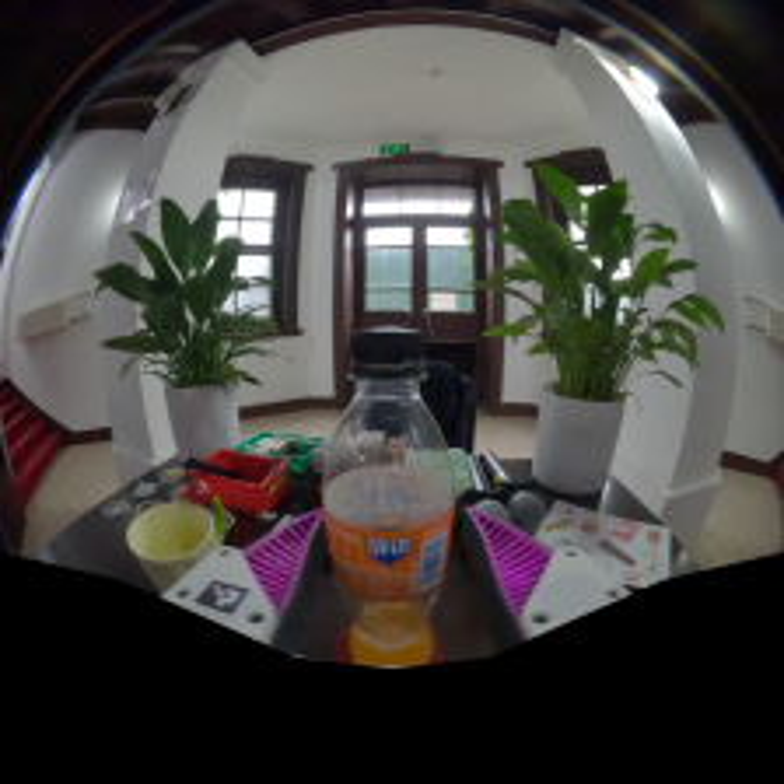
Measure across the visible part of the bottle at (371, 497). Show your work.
Physical span: about 5.4 cm
Edges: (323, 497), (453, 497)
Span in the image = 453 - 323 = 130 px
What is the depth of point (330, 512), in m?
0.12
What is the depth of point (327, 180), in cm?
293.7
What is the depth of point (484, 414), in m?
3.32
